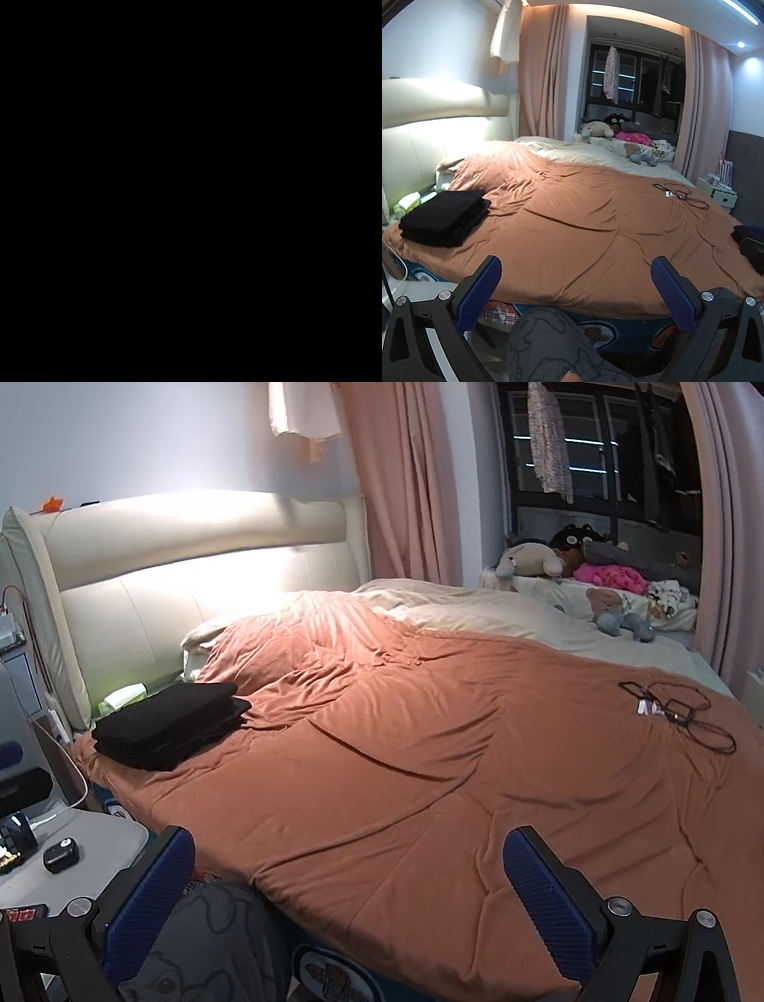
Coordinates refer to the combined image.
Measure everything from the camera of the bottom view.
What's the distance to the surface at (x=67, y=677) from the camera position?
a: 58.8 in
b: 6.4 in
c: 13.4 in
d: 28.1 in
d: 28.1 in
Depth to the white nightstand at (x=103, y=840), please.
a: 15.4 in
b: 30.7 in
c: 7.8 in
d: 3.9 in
a: 15.4 in
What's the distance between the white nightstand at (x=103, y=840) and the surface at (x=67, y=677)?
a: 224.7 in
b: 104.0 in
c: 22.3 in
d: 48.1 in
c: 22.3 in
